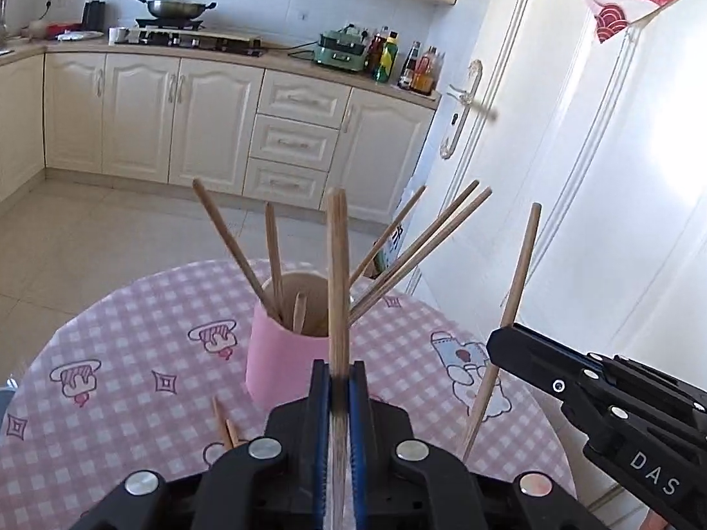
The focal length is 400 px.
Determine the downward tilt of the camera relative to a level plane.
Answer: about 33°
